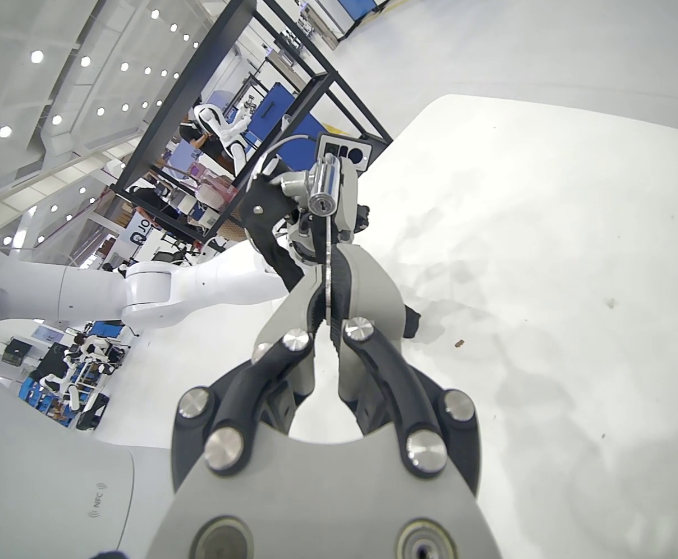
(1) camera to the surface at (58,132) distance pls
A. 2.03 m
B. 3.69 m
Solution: B
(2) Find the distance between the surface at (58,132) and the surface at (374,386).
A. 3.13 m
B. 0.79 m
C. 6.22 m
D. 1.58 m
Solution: C
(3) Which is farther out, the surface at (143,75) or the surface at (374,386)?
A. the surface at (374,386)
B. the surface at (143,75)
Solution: B
